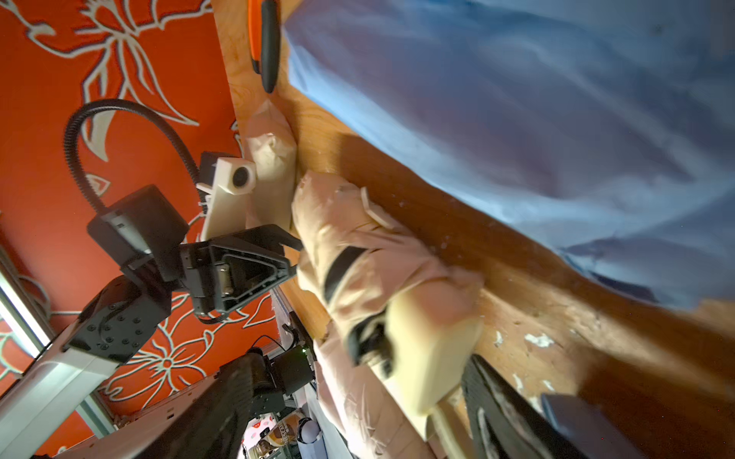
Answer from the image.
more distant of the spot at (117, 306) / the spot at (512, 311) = The spot at (117, 306)
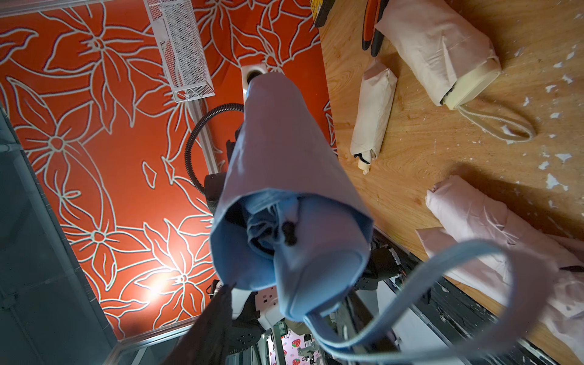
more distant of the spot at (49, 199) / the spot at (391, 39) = The spot at (49, 199)
